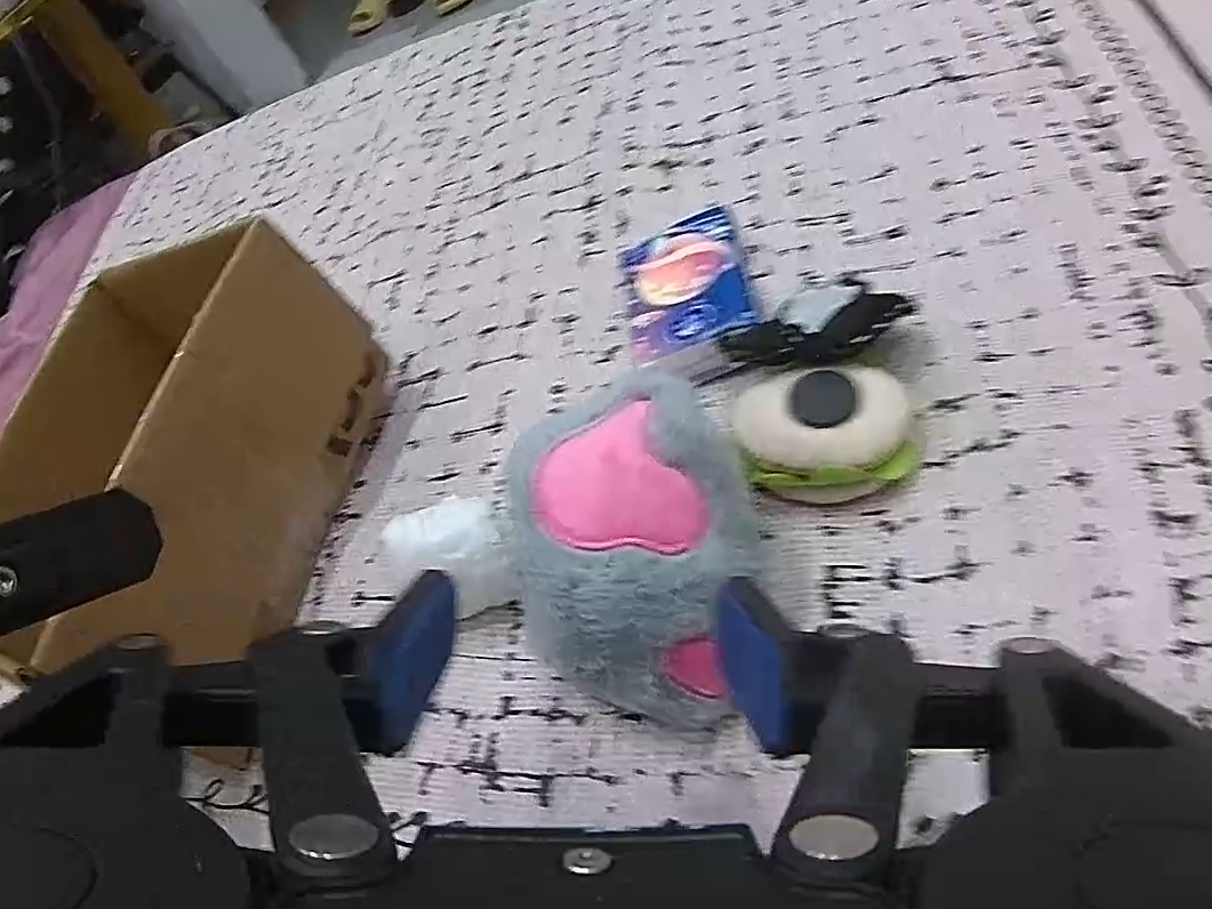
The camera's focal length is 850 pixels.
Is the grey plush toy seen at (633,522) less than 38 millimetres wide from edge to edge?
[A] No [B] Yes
A
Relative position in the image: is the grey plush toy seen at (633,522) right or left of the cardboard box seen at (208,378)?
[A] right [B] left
A
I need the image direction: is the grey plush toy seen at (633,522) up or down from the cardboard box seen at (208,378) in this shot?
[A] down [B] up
A
